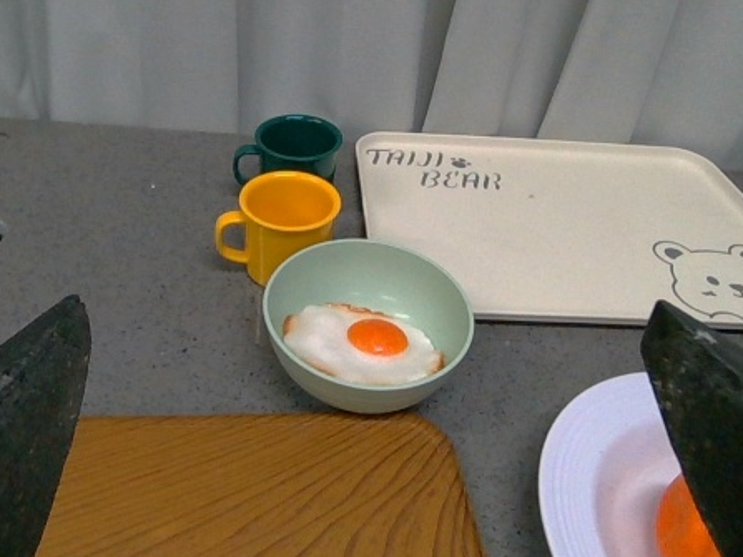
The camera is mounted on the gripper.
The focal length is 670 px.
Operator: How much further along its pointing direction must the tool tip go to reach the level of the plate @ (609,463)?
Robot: 17.1 centimetres or so.
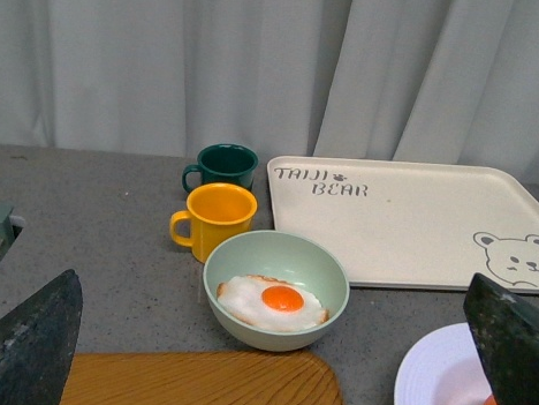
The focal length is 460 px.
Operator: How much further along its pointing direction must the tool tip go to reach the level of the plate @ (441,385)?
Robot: 17.1 centimetres or so.
